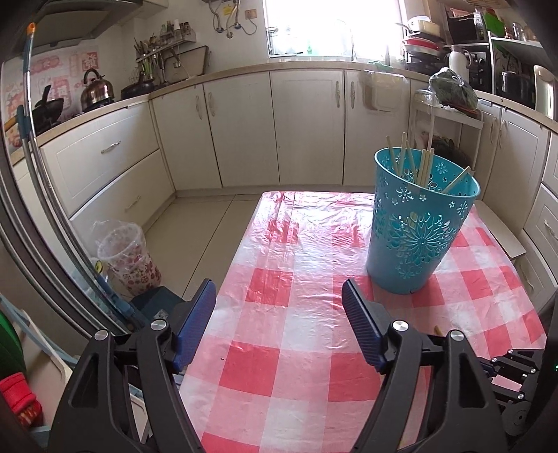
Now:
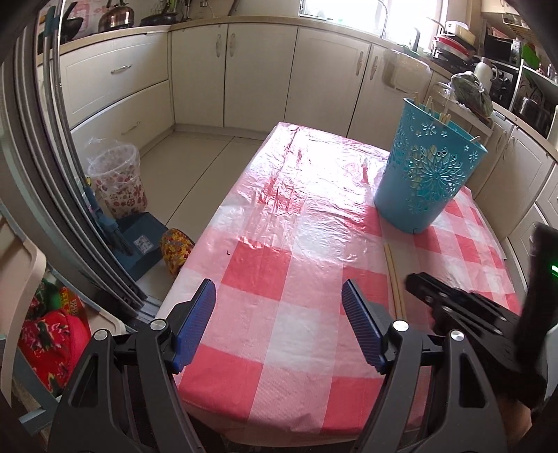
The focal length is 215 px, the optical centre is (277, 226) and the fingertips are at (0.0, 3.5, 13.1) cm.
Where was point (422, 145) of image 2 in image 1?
[401, 214]
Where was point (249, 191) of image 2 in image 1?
[236, 290]
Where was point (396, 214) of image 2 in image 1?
[389, 281]
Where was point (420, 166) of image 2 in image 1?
[402, 236]
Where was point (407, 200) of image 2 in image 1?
[396, 268]
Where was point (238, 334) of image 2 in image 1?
[237, 426]
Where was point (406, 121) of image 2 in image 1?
[381, 187]
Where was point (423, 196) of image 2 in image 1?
[413, 262]
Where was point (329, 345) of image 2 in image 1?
[317, 429]
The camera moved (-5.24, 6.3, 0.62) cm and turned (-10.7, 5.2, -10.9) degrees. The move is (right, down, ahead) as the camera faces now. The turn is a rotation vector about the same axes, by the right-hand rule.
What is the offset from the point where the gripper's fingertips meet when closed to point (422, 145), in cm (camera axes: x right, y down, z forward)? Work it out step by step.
In image 1: (401, 214)
Lens distortion: too large to triangulate
Depth ≈ 18.2 cm
Right of the camera ≈ 15.8 cm
Down from the camera ≈ -8.8 cm
From the fingertips = (right, down, depth) - fingertips = (15.8, -8.8, 18.2) - (0.0, 3.5, 13.1) = (15.8, -12.3, 5.1) cm
Would closing now pinch that exact spot? no
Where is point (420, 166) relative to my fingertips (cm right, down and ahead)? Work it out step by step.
In image 1: (402, 236)
Lens distortion: too large to triangulate
Depth ≈ 19.7 cm
Right of the camera ≈ 16.2 cm
Down from the camera ≈ -6.8 cm
From the fingertips = (right, down, depth) - fingertips = (16.2, -6.8, 19.7) - (0.0, 3.5, 13.1) = (16.2, -10.3, 6.6) cm
Would closing now pinch that exact spot? no
